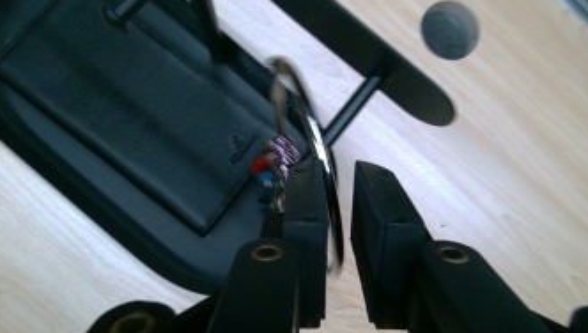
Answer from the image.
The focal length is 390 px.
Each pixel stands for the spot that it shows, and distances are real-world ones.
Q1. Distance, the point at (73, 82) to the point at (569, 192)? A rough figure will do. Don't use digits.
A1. sixteen inches

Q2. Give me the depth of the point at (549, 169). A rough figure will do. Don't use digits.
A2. twelve inches

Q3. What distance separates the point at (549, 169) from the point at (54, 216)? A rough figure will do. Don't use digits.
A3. fifteen inches

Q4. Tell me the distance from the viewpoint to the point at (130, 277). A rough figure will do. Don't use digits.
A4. eleven inches

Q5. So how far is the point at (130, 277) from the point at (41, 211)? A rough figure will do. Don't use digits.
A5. three inches

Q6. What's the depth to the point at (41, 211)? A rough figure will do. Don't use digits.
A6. eleven inches

